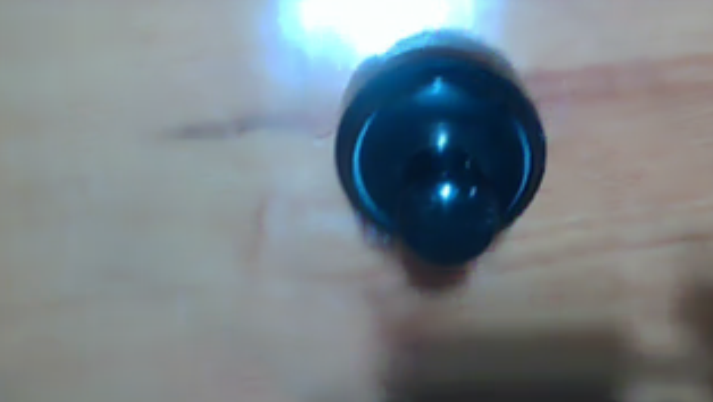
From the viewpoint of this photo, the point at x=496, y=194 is 30.5 cm away.
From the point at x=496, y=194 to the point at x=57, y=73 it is 21.0 cm.
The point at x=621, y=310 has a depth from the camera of 42.4 cm.
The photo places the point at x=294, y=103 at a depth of 42.4 cm.
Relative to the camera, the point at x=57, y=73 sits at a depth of 42.7 cm.
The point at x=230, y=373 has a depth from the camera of 43.1 cm.
